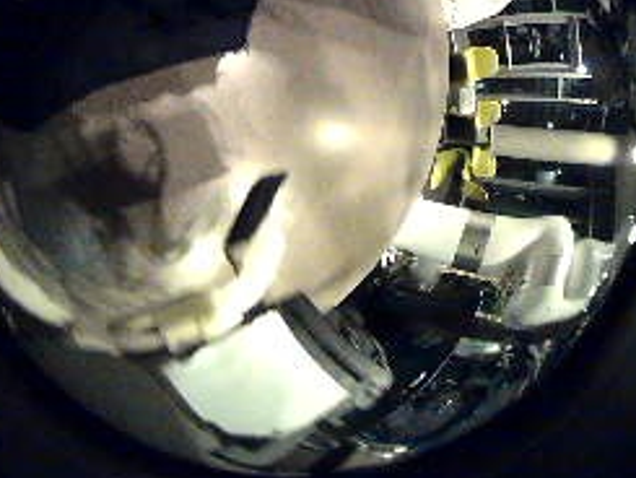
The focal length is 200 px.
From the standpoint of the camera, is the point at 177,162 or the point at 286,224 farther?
the point at 286,224

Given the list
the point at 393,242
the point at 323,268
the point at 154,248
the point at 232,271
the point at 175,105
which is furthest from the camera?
the point at 393,242

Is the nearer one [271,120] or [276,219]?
[271,120]

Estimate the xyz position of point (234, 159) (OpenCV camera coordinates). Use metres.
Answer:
(-0.038, -0.033, 0.081)

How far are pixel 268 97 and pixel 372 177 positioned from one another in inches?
4.24

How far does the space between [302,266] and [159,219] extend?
0.308 ft

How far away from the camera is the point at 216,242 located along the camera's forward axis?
0.098 meters

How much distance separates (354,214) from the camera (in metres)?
0.158

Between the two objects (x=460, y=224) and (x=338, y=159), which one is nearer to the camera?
(x=338, y=159)

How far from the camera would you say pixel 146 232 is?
7.4 cm

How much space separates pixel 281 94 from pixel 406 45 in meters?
0.161

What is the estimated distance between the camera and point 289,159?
3.89 inches

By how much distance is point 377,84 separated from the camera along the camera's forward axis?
115 mm

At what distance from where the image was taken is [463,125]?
89.01 inches

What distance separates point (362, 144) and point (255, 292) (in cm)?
12.3

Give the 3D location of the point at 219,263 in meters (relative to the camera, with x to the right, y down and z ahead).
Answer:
(-0.050, 0.017, 0.105)

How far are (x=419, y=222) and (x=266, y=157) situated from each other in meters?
0.298

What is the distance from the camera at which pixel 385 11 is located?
8.5cm

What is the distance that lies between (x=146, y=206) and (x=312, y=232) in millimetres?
96

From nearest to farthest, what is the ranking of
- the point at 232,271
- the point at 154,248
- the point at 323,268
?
the point at 154,248
the point at 232,271
the point at 323,268

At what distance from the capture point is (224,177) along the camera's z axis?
0.083 m

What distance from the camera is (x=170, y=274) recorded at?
0.091m

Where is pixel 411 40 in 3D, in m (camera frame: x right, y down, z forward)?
(0.112, -0.185, 0.121)
